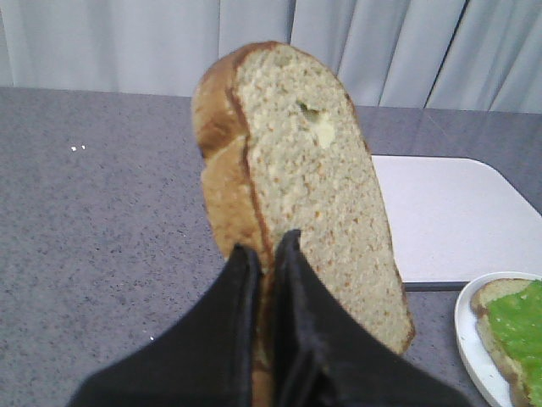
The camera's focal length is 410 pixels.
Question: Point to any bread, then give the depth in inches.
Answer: x=317, y=186, 5 in

